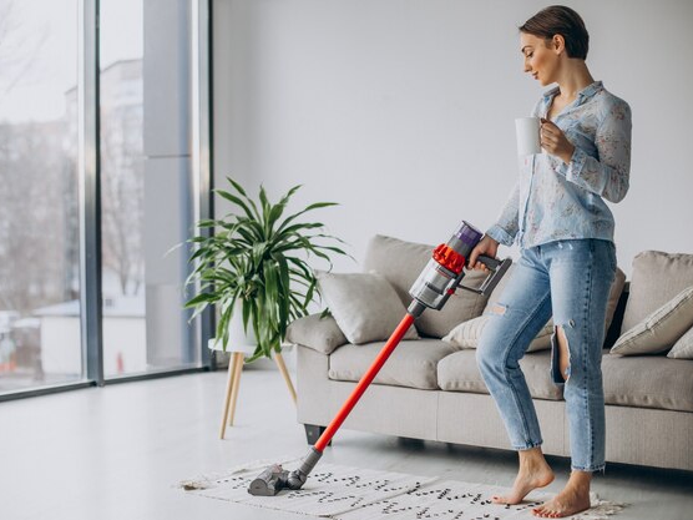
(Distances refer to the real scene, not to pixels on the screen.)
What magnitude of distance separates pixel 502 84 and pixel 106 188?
91.8 inches

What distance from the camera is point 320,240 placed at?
224 inches

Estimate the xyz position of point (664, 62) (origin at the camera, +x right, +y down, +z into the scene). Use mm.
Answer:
(1660, -1026, 4874)

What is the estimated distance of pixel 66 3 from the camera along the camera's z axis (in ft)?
16.6

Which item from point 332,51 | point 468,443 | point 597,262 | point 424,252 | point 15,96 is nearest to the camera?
point 597,262

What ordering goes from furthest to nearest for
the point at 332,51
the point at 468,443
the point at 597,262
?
the point at 332,51 > the point at 468,443 > the point at 597,262

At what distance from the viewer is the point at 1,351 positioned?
471cm

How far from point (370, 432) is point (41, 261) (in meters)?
2.32

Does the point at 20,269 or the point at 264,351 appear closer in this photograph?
the point at 264,351

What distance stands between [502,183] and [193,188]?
1.95 metres

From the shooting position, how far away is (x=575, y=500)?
2483 mm

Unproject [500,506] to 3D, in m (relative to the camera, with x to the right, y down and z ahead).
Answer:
(0.43, 0.69, 2.61)

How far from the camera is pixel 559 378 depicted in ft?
8.40

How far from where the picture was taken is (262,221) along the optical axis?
3.90 meters

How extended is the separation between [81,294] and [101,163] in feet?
2.46

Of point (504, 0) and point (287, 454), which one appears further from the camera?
point (504, 0)

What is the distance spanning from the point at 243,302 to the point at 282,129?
2.45 meters

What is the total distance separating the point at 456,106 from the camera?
213 inches

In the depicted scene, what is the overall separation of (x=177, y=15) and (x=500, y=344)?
13.2 feet

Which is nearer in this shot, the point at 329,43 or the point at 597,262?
the point at 597,262

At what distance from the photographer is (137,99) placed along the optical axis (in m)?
5.54

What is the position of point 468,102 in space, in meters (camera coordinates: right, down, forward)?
(0.70, -0.90, 5.37)

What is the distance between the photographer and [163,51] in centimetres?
573
